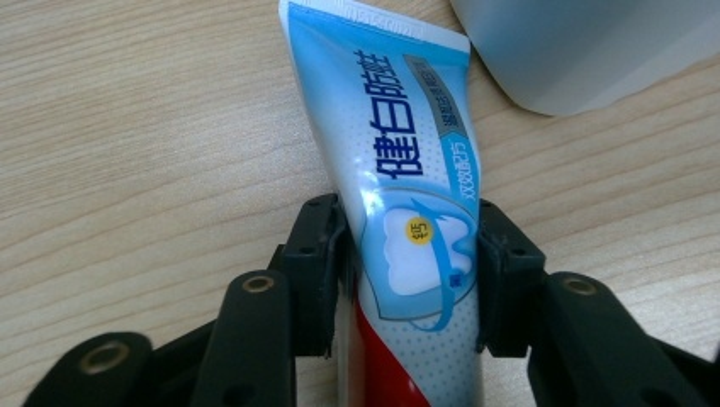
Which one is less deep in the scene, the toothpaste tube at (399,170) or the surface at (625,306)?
the toothpaste tube at (399,170)
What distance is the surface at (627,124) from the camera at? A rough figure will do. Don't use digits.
eleven centimetres
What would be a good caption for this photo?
A black gripper closes around a blue and white tube with a tooth pictured on it.
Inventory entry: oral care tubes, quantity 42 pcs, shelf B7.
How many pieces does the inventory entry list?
42 pcs
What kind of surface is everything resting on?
A light wood-grain surface
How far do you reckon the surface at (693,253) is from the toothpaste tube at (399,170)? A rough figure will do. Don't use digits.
ten centimetres
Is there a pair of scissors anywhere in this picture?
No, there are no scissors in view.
